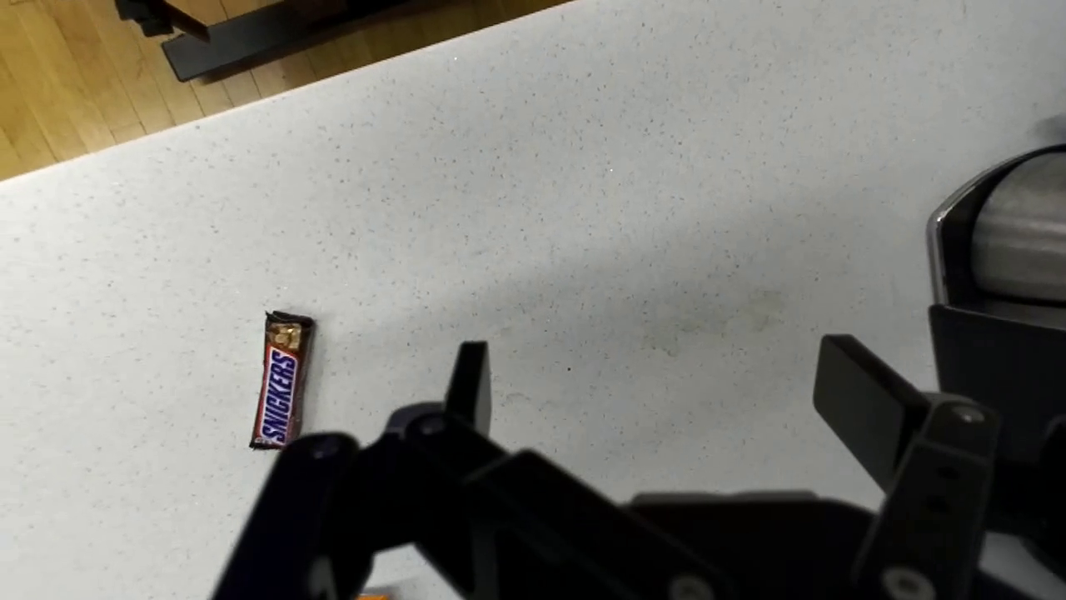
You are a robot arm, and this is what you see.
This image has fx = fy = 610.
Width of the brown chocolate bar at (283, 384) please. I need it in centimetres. 3.1 cm
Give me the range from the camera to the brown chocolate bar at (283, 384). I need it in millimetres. 474 mm
